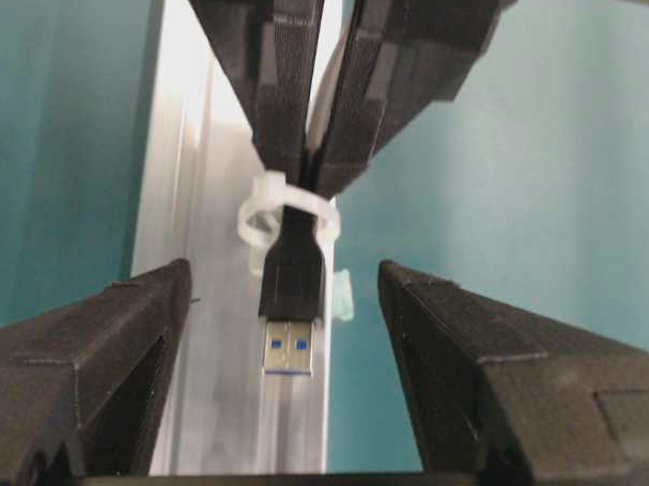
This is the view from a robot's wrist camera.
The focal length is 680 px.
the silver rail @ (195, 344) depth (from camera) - 7.7 inches
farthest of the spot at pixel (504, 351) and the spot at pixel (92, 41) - the spot at pixel (92, 41)
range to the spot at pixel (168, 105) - 8.9 inches
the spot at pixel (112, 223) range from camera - 8.9 inches
